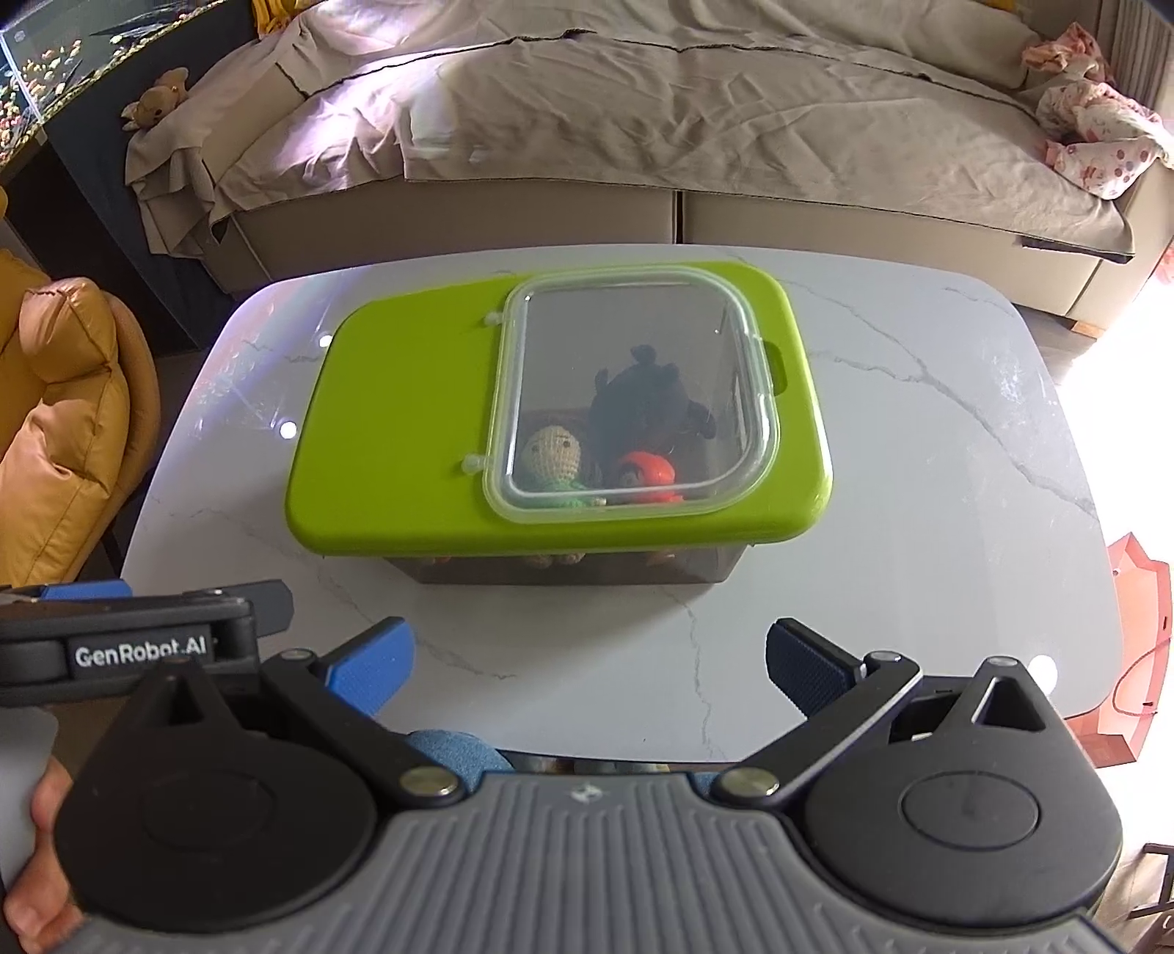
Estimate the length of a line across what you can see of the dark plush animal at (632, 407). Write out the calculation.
Physical size: about 6.7 cm
Endpoints: (588, 424), (684, 388)
Apparent size = sqrt((684 - 588)^2 + (424 - 388)^2) = 103 px
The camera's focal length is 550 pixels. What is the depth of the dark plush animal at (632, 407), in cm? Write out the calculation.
Distance from the camera = focal length * physical size / apparent size = 550 * 6.7 / 103 = 35.8 cm
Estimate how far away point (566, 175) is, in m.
0.92
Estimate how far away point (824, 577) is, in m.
0.43
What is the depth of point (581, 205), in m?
0.99
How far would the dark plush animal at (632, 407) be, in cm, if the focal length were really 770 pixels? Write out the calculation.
Distance from the camera = focal length * physical size / apparent size = 770 * 6.7 / 103 = 50.1 cm
